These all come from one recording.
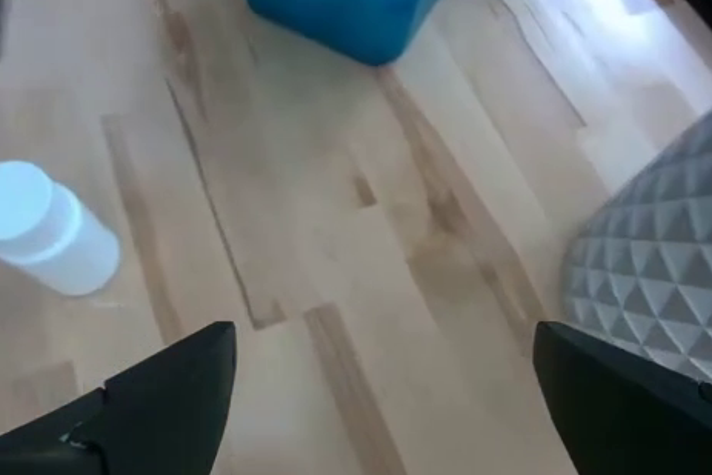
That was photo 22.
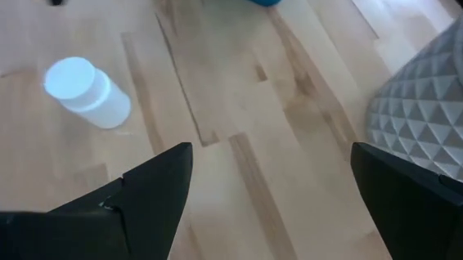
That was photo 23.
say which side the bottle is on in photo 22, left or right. left
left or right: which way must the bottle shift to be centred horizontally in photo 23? right
